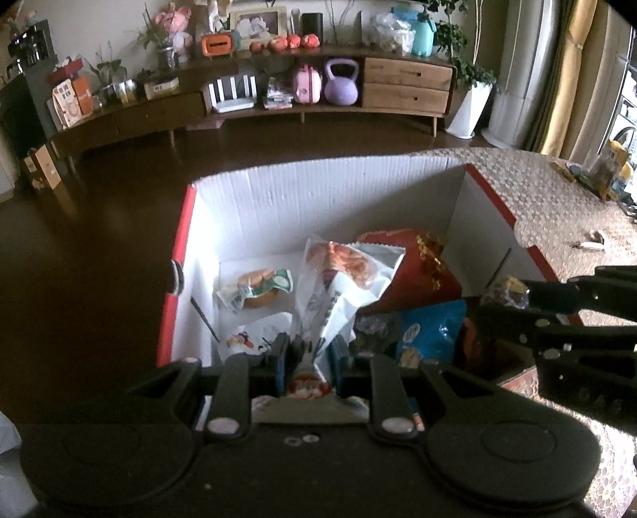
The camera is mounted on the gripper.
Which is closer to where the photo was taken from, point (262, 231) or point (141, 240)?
Of point (262, 231) and point (141, 240), nearest the camera position is point (262, 231).

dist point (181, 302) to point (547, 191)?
The vector from point (181, 302) to point (547, 191) has a length of 24.6 inches.

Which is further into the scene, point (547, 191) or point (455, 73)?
Ranking point (547, 191) and point (455, 73) by depth, the farther comes out as point (455, 73).

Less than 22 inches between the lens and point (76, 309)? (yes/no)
No.

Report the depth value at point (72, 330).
Measured from the camera, point (72, 330) is 32.9 inches away.

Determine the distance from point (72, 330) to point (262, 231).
From point (72, 330) to point (262, 231) it is 41.2 inches.

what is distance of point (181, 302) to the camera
From where the picture was taken, point (181, 302) is about 7.1 inches away.

